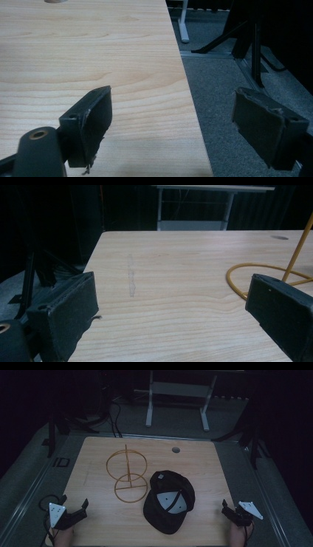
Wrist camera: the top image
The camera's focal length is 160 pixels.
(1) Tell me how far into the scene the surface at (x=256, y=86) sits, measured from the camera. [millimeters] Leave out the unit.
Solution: 1106
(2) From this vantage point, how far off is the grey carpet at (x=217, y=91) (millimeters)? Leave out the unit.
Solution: 1062
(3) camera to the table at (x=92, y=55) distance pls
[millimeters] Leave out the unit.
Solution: 213
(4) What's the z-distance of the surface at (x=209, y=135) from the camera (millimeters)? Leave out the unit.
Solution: 836
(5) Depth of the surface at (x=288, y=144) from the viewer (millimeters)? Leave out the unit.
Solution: 63
